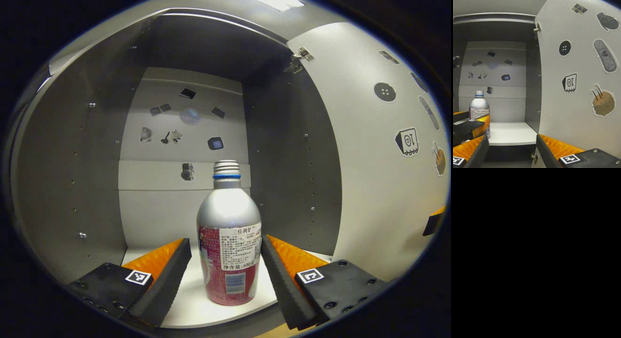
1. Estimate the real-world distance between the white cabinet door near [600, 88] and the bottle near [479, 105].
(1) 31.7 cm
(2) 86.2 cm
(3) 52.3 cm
1
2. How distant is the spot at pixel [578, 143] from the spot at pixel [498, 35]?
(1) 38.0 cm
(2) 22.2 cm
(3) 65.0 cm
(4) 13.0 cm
3
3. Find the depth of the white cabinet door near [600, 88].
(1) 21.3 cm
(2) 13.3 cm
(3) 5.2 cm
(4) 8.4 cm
2
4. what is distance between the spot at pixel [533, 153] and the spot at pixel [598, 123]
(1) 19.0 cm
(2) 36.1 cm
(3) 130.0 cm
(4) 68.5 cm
2
